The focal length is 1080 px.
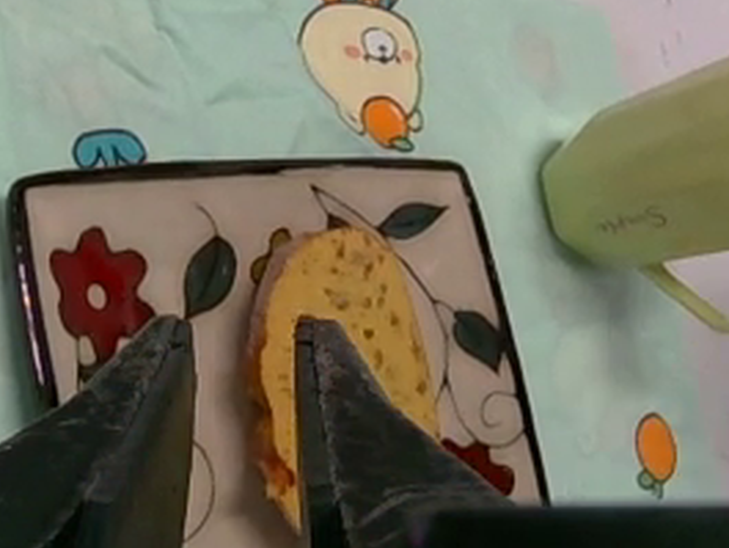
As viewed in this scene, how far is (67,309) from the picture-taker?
32.0 cm

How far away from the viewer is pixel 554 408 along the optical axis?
1.623 feet

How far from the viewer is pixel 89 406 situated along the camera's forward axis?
10.6cm

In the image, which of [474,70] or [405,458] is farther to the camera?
[474,70]

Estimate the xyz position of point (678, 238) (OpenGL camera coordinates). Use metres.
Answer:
(0.134, 0.016, -0.476)

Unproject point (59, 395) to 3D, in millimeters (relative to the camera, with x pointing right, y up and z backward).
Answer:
(-89, -35, -310)

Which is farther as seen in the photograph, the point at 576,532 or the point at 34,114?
the point at 34,114

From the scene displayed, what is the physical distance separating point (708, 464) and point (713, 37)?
10.80 inches

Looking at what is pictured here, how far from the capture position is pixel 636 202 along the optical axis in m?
0.48

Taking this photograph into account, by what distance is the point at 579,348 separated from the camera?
20.38 inches

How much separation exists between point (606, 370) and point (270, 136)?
0.22 m

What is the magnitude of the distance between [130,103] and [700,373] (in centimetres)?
35.7

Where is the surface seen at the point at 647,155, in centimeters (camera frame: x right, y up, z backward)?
(12.1, 5.1, -47.0)

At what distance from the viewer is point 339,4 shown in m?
0.45

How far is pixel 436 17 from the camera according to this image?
49.6 cm

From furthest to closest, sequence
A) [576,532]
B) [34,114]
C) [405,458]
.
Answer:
[34,114]
[405,458]
[576,532]

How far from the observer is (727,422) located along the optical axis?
1.958 feet

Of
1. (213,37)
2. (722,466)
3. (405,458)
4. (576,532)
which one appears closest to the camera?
(576,532)

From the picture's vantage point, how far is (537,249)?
0.51 metres

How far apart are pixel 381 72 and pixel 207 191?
128 millimetres

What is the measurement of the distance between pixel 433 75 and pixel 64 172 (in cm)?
21.0

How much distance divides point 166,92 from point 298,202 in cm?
6.2

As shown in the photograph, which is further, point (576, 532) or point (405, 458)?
point (405, 458)
